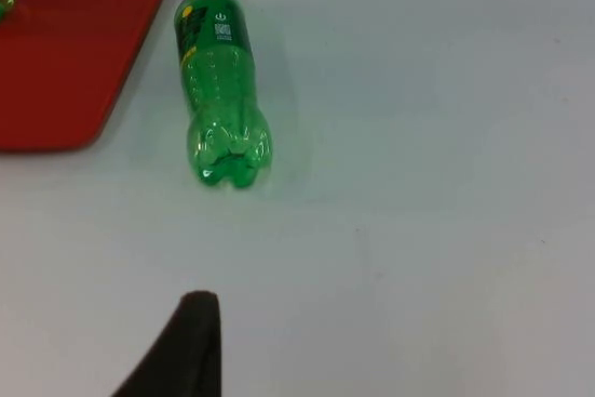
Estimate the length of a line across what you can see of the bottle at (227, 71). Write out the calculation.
Real size ~ 5.6 cm
Opposite edges: (182, 77), (254, 69)
Apparent size = sqrt((254 - 182)**2 + (77 - 69)**2) = 72 px
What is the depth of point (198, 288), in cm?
43.5
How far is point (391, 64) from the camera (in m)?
0.57
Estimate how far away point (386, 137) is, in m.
0.52
